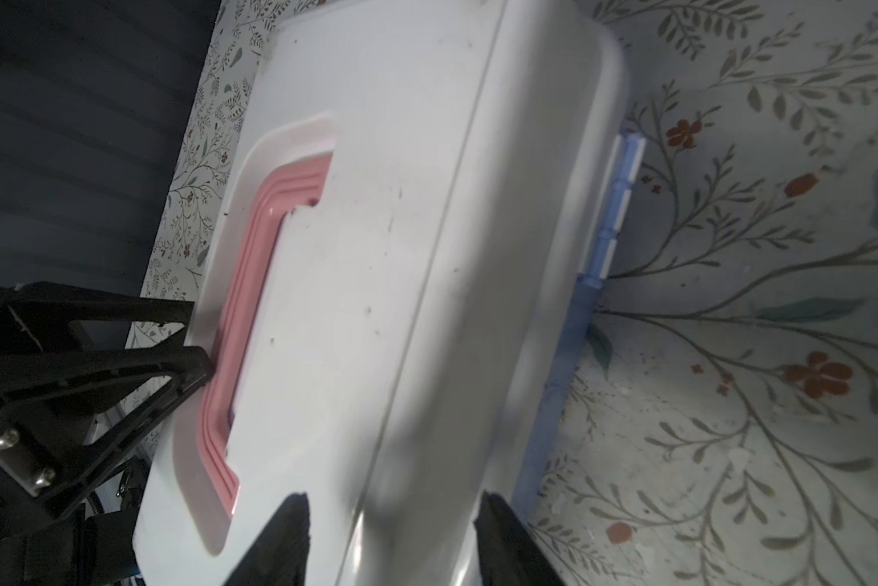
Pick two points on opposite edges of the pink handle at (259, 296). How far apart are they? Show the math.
Physical size: about 12.4 cm
Edge pixels: (210, 476), (296, 161)
Size in pixels = sqrt((296 - 210)^2 + (476 - 161)^2) = 327 px
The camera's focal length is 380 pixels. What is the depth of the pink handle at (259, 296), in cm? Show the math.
Distance from the camera = focal length * physical size / size in pixels = 380 * 12.4 / 327 = 14.4 cm
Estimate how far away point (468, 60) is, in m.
0.099
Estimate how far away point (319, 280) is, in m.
0.124
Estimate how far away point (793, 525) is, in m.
0.137
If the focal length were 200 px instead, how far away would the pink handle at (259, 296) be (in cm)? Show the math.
Distance from the camera = focal length * physical size / size in pixels = 200 * 12.4 / 327 = 7.6 cm
